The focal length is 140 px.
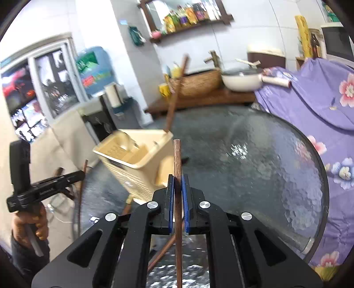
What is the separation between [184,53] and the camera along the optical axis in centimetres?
104.1

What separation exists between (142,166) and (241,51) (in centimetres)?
118.7

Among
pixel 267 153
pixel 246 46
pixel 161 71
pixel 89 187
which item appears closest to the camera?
pixel 267 153

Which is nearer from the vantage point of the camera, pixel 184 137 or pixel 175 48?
pixel 184 137

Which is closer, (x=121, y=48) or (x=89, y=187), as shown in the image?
(x=89, y=187)

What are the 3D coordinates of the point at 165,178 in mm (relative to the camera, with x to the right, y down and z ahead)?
(-16, 48, 179)

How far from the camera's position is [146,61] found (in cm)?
101.5

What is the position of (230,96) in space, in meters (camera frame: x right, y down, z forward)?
(0.308, -0.267, 0.711)

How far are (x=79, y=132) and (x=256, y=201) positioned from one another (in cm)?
127.8

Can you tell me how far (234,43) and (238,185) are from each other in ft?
3.674

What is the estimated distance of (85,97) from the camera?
3.364ft

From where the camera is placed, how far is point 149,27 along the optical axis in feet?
3.105

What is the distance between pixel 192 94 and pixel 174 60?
54.6 centimetres

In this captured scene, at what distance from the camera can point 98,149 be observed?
225mm

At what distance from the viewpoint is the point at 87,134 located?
3.410 feet

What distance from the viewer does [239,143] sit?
36.1cm

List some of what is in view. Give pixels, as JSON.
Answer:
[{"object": "purple flowered cloth", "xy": [310, 100]}, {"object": "round glass table", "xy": [265, 166]}, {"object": "cream perforated utensil holder", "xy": [137, 163]}]

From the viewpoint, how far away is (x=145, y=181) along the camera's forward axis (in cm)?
15.9
